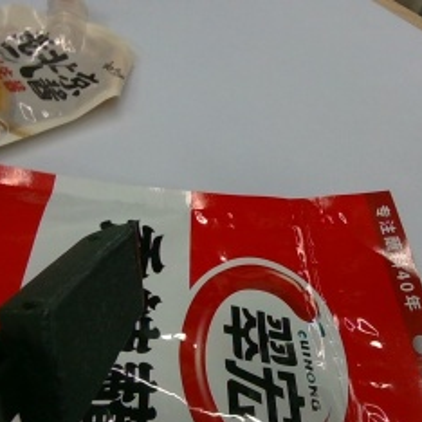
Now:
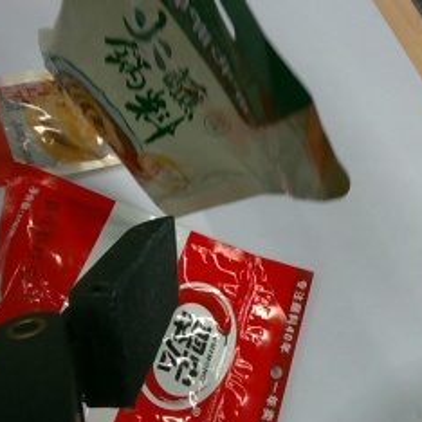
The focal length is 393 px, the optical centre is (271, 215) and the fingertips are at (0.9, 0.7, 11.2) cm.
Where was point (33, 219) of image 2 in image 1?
out of view
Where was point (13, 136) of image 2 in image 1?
out of view
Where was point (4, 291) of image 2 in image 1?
out of view
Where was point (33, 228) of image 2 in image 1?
out of view
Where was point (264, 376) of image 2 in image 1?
[406, 355]
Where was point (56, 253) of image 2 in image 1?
out of view
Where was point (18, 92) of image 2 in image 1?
out of view
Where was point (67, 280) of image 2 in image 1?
out of view
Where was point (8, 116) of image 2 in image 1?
out of view
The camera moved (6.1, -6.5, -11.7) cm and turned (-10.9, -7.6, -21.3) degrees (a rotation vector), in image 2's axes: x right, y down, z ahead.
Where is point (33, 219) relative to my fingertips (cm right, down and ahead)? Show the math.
Match in image 1: out of view, so can't triangulate
Depth ≈ 24.8 cm
Right of the camera ≈ -15.2 cm
Down from the camera ≈ 0.2 cm
Offset = (right, down, depth) − fingertips = (-15.2, 0.2, 24.8) − (0.9, 0.7, 11.2) = (-16.1, -0.5, 13.6) cm
Is that point where the fingertips would close? no
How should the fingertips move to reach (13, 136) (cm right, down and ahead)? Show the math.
Match in image 1: out of view, so can't triangulate
Depth ≈ 26.6 cm
Right of the camera ≈ -17.6 cm
Down from the camera ≈ -5.5 cm
Offset = (right, down, depth) − fingertips = (-17.6, -5.5, 26.6) − (0.9, 0.7, 11.2) = (-18.5, -6.2, 15.4) cm
Is that point where the fingertips would close? no
